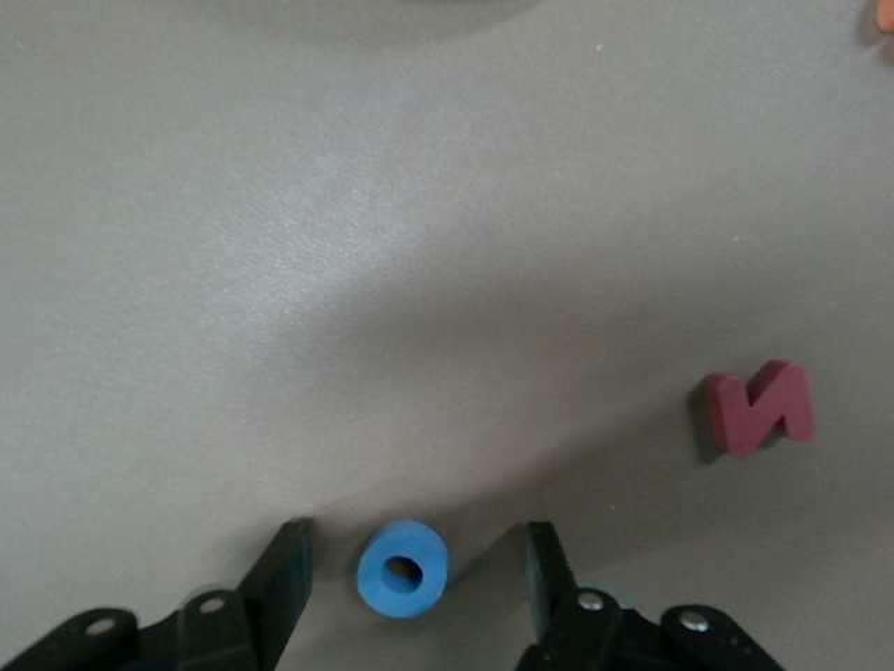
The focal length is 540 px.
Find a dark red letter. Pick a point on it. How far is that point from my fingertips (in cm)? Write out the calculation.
Where the fingertips would meet: at (417, 546), depth ≈ 16.4 cm
Dark red letter: at (757, 408), depth ≈ 14.4 cm
Ahead = object depth - fingertip depth = 14.4 - 16.4 = -2.0 cm
Right of the fingertips ≈ 9.3 cm
Down from the fingertips ≈ -4.4 cm
Total distance = √(ahead² + right² + down²) = √((-2.0)² + 9.3² + (-4.4)²) = 10.5 cm
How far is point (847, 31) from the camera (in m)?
0.141
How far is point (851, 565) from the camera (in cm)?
15.5
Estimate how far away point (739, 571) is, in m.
0.155
